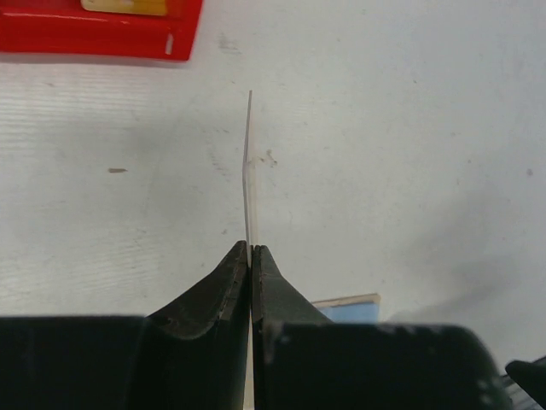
<question>I need to know which is nearer the camera, the point at (395,34) or the point at (292,301).</question>
<answer>point at (292,301)</answer>
<question>How far back is the point at (506,302) relative to the point at (72,249), as seen by the camera, in centimetres? Roughly is fine. Leave out the unit.</question>
<answer>27</answer>
<question>Is the point at (245,20) nearer to the camera than the point at (48,46), or the other way round?</question>
<answer>point at (48,46)</answer>
<question>Estimate the camera's range to the point at (90,254). Measure in centimetres. Roughly is fine. Leave out the unit.</question>
<answer>27</answer>
<question>How much is the distance from the point at (395,34) to the point at (245,20), in centimetres? Roughly is fine. Leave out the unit.</question>
<answer>16</answer>
